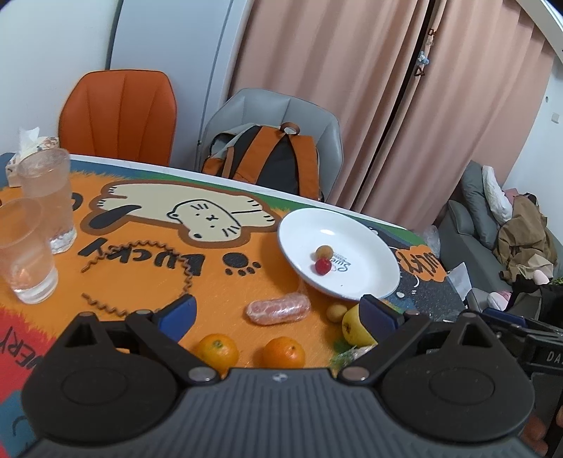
the surface at (249, 12) distance to camera = 103.0 cm.
closer to camera (the surface at (133, 148) vs the surface at (347, 160)) = The surface at (133, 148).
farther target (the surface at (274, 401), the surface at (449, 318)) = The surface at (449, 318).
the surface at (369, 185) z-depth = 169.8 cm.
depth reading for the surface at (89, 296) = 23.7 cm.
Distance (the surface at (249, 12), the surface at (347, 160)) = 110.2 cm.
